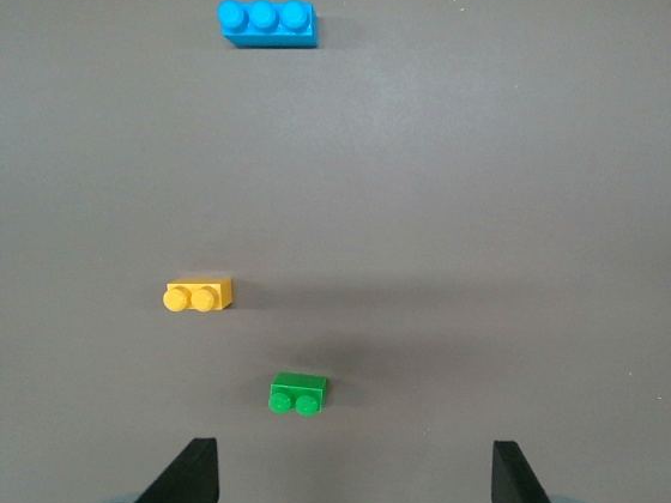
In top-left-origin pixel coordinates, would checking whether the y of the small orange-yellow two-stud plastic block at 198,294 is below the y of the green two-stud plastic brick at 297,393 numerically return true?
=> yes
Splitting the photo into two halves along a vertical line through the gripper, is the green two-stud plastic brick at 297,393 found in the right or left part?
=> left
